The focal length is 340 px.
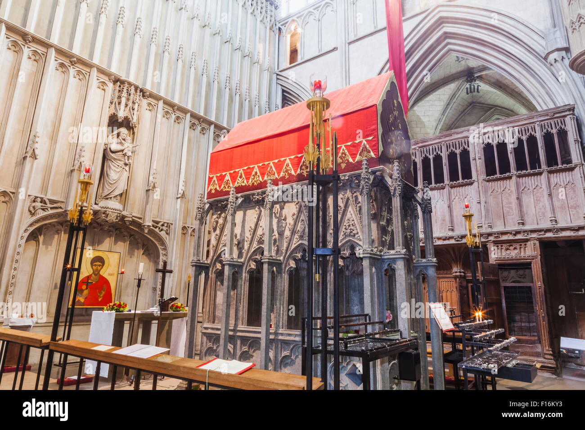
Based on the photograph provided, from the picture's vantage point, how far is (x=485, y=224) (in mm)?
9617

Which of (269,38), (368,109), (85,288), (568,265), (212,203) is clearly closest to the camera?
(368,109)

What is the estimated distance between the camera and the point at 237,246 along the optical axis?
5266 mm

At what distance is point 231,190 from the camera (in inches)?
202

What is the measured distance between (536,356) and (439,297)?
3174 mm

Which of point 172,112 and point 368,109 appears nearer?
point 368,109

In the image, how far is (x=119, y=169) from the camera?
9062mm

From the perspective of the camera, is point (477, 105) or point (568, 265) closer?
point (568, 265)

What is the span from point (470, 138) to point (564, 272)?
15.2 ft

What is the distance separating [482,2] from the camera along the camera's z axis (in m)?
11.0

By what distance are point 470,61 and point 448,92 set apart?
6.71 ft

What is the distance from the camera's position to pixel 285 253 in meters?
4.75

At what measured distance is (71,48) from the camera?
8852 millimetres

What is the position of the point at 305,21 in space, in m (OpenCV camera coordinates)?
(0.57, -8.32, 14.85)

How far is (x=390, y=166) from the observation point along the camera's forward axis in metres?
4.66

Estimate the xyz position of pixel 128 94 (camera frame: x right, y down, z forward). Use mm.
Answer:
(-4590, -3378, 9680)

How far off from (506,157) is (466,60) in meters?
4.30

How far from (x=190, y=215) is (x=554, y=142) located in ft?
34.8

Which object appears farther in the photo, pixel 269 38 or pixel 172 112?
pixel 269 38

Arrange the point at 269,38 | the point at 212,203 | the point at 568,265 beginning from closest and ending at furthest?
the point at 212,203 → the point at 568,265 → the point at 269,38

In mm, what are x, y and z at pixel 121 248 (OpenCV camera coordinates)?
(-4529, 889, 9148)

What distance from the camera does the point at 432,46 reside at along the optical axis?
39.5 ft

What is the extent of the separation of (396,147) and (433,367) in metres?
2.90
